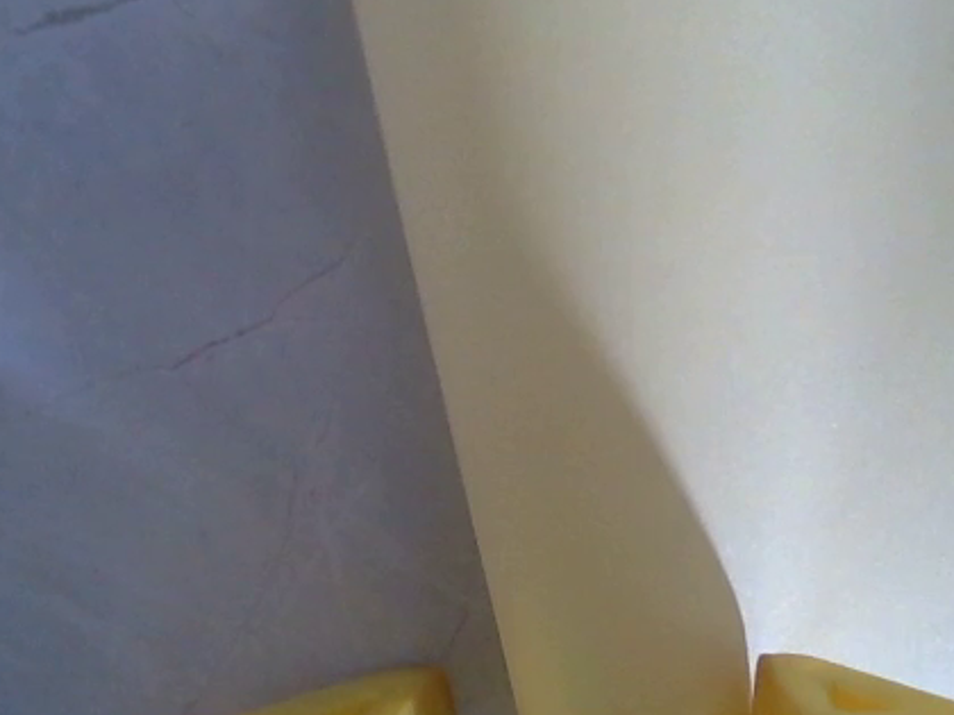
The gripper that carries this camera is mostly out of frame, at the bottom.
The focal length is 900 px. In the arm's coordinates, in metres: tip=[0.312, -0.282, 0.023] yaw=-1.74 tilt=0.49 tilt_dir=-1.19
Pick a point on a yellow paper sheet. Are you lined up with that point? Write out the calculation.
Yellow paper sheet: pixel (752, 101)
Where the gripper would land: (583, 690)
Gap right in the picture ≈ 0.018 m
Gap up in the picture ≈ 0.061 m
Picture right, in the arm's axes = (cos(yaw), sin(yaw)) = (cos(-1.74), sin(-1.74)) = (-0.168, -0.986)
Picture up, in the arm's axes = (-sin(yaw), cos(yaw)) = (0.986, -0.168)
Move = gap right * picture right + gap up * picture up = 0.018 * (-0.168, -0.986) + 0.061 * (0.986, -0.168) = (0.057, -0.028) m
New position = tip + move = (0.312, -0.282) + (0.057, -0.028) = (0.369, -0.310) m
Distance to move = sqrt(0.057^2 + (-0.028)^2) = 0.064 m
Lined up (within 0.02 m)? 0.064 >= 0.02, so no
